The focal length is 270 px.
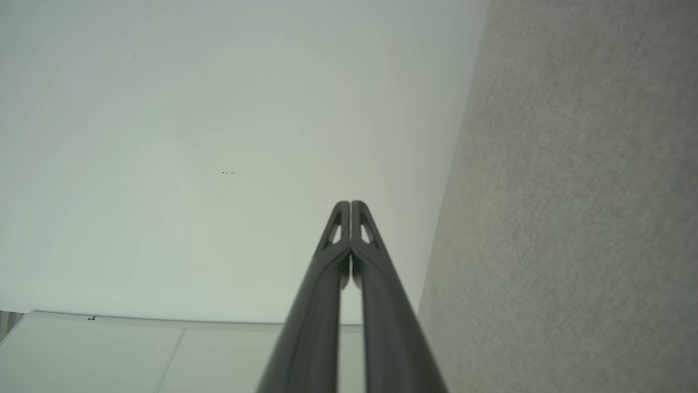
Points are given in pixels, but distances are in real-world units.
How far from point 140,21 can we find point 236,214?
1.616 feet

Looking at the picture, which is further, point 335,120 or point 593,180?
point 335,120

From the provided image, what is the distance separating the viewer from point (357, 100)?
578 millimetres

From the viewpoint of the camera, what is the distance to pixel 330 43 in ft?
1.709

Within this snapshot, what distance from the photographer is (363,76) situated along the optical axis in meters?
0.551

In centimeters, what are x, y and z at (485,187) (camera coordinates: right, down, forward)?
(14.5, -0.7, 28.0)

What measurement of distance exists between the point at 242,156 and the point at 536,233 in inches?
25.08

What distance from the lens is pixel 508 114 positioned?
0.781 feet

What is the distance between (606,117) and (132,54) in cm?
77.5

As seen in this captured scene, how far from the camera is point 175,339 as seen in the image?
3.039 ft

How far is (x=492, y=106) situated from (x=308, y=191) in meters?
0.522

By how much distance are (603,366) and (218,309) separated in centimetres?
117.9

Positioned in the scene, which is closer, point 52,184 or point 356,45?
point 356,45

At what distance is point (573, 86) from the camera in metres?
0.166

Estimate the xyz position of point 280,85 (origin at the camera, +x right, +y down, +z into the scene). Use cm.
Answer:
(-14.7, -23.5, 57.1)

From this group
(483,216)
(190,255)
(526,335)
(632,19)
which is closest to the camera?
(632,19)

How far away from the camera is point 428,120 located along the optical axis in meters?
0.594

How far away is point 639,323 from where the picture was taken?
0.126m

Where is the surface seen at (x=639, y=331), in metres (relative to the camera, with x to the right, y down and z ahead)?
(0.148, 0.070, 0.125)

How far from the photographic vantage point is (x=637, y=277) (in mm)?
128

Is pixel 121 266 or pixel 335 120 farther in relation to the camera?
pixel 121 266

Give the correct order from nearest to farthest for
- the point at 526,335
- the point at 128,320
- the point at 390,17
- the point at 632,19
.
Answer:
the point at 632,19 < the point at 526,335 < the point at 390,17 < the point at 128,320

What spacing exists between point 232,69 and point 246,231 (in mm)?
460
